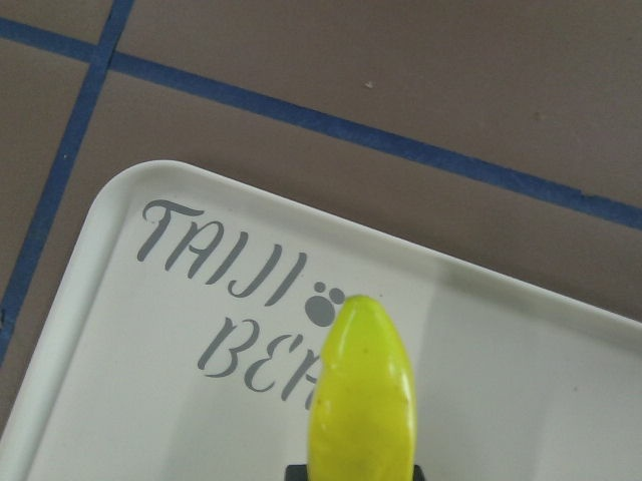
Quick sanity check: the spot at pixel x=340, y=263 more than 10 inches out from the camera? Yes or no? no
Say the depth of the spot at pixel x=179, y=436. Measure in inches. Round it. 8 inches
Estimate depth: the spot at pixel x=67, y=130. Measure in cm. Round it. 22 centimeters
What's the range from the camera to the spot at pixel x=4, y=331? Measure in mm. 216 millimeters
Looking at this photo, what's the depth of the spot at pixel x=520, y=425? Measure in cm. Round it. 20 centimeters
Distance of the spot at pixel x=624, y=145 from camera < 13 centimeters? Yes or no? no
